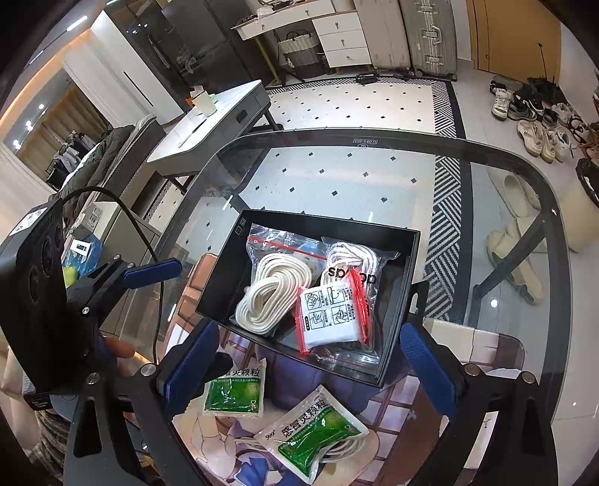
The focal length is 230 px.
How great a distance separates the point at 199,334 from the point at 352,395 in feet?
0.542

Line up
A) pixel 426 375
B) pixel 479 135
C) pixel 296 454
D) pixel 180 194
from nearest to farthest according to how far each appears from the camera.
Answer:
pixel 426 375, pixel 296 454, pixel 479 135, pixel 180 194

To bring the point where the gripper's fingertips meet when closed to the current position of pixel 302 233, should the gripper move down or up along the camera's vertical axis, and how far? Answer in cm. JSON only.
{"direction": "up", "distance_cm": 6.2}

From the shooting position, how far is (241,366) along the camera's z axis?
23.6cm

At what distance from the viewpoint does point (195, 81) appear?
5.590 ft

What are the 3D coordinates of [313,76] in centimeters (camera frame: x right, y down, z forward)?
(2.1, -158.4, 152.1)

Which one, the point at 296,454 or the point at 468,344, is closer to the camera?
the point at 296,454

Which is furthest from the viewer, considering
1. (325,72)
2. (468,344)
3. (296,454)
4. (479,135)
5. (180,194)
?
(325,72)

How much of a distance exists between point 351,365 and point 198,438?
0.229 meters

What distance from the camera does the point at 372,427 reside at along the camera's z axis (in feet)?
0.555

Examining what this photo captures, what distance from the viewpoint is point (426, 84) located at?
1.068 metres

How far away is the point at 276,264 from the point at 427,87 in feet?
5.327

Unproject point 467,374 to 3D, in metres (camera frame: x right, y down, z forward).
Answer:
(0.057, 0.042, 0.062)

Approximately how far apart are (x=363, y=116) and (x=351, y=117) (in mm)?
68

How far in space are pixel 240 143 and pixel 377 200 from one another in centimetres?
49.0

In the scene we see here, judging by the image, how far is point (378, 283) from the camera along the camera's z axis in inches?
7.52

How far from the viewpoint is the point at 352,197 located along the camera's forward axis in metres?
0.794

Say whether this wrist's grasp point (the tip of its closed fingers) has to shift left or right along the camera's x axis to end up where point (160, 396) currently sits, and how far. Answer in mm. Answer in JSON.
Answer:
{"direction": "left", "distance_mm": 52}

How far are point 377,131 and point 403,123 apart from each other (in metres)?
0.841

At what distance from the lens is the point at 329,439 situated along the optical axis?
14.7 cm

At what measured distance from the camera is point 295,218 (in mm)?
211

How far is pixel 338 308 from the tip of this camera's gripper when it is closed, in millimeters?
55

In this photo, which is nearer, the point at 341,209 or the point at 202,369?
the point at 202,369

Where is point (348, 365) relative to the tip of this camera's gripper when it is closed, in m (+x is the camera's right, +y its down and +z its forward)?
(0.035, 0.064, 0.069)

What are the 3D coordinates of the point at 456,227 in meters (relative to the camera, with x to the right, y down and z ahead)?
(0.450, -0.099, 0.602)

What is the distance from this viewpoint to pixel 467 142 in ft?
0.904
